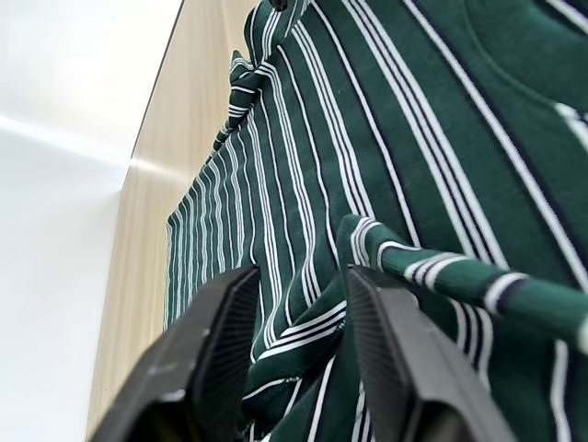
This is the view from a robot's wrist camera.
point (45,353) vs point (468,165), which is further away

I'd go with point (45,353).

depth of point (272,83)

9.1 inches or so.

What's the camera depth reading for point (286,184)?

7.4 inches, roughly.

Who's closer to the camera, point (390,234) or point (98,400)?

Point (390,234) is the nearer one.

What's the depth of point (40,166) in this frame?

It's roughly 28.7 inches from the lens.

